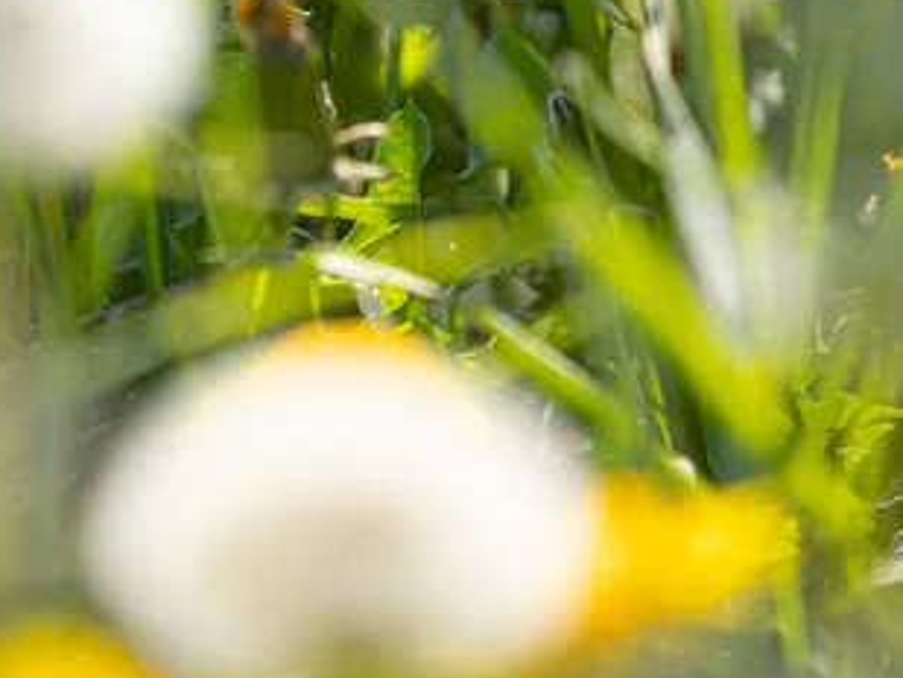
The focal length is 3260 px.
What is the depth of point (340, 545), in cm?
31.2
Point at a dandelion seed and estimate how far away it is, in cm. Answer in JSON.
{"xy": [337, 521], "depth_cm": 31.3}
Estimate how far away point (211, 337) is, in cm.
42.7
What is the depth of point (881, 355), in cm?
41.3
